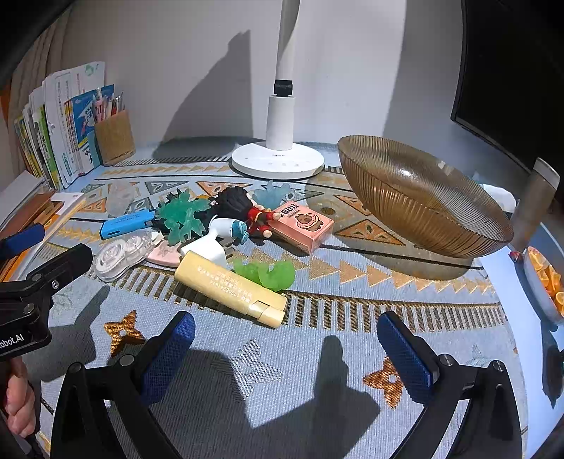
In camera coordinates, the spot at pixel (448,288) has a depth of 7.0 inches.
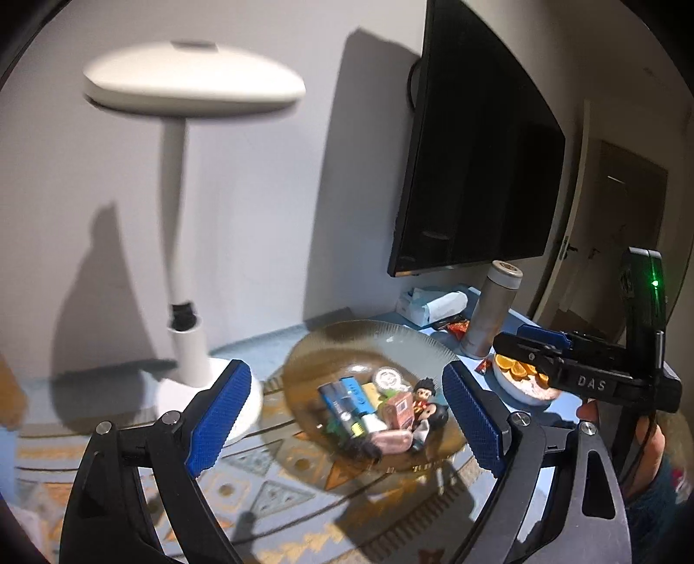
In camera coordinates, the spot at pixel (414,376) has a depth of 16.9 inches.
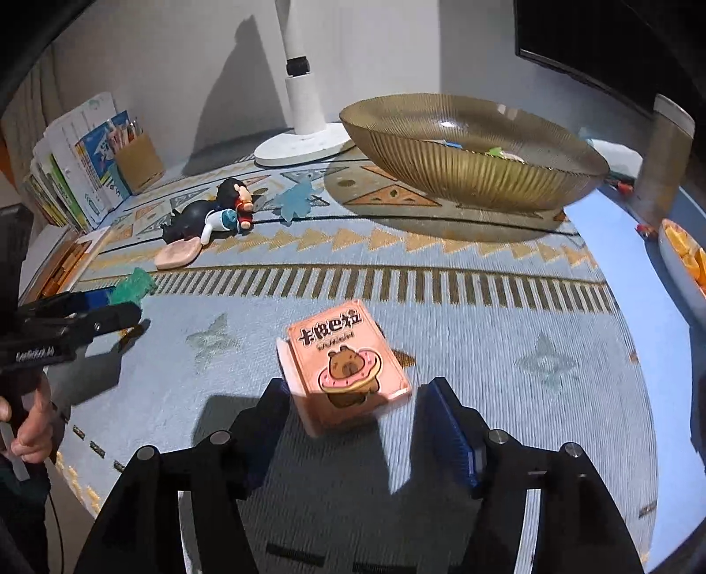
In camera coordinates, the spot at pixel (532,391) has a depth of 4.5 inches.
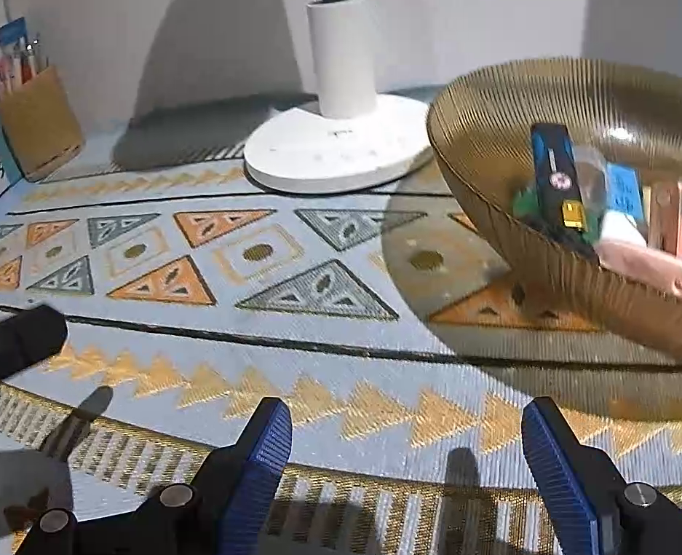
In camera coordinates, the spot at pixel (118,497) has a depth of 6.2 inches.
